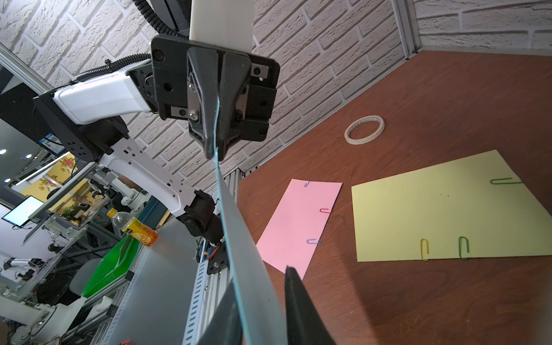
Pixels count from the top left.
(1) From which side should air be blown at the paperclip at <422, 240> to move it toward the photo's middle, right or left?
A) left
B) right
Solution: B)
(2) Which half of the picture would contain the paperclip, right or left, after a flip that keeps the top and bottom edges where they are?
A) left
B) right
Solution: A)
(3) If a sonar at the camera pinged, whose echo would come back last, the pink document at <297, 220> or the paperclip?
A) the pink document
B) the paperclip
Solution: A)
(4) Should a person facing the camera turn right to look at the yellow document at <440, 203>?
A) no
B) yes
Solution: A)
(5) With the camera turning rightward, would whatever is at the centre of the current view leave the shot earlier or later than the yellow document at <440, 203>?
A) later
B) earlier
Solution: B)
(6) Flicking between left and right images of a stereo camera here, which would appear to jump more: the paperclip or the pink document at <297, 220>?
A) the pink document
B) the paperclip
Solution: B)
